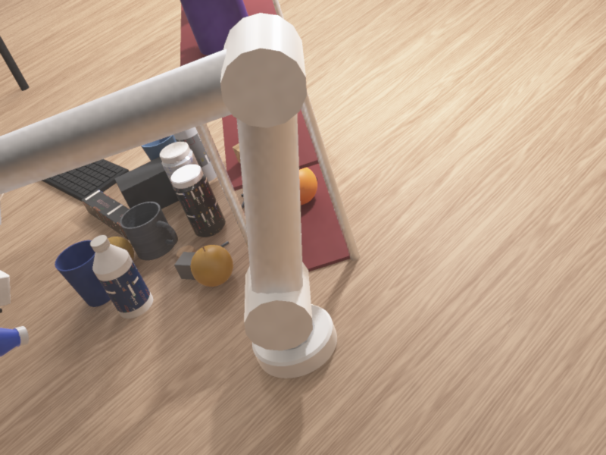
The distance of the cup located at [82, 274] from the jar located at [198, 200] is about 25 centimeters.
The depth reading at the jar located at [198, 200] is 141 centimeters.
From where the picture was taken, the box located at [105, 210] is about 160 centimeters away.
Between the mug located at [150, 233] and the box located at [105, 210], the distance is 21 centimeters.
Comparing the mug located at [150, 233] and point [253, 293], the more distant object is the mug located at [150, 233].
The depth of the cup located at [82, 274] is 134 centimeters.
